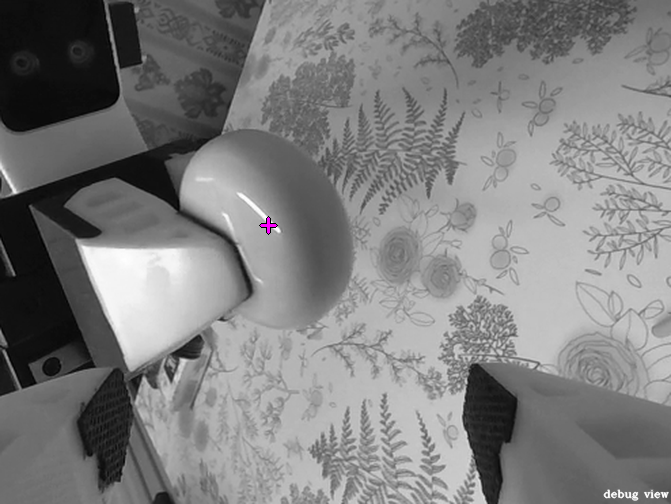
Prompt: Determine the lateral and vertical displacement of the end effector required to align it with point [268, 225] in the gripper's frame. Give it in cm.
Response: 0.6 centimetres to the left, 1.9 centimetres up

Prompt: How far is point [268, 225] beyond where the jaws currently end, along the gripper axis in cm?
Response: 2.6 centimetres

